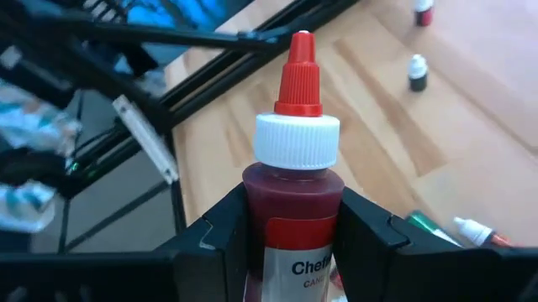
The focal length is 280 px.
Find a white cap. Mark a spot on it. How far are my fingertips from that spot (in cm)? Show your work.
Where the fingertips would meet: at (294, 197), depth ≈ 10.9 cm
White cap: at (296, 139), depth ≈ 7.9 cm
Ahead = object depth - fingertip depth = 7.9 - 10.9 = -3.0 cm
Right of the fingertips ≈ -0.2 cm
Down from the fingertips ≈ -2.2 cm
Total distance = √(ahead² + right² + down²) = √((-3.0)² + (-0.2)² + (-2.2)²) = 3.7 cm
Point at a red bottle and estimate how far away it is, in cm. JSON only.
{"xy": [294, 188], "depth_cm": 8.2}
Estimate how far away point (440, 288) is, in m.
0.048
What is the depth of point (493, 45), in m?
0.293
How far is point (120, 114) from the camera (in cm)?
42.3
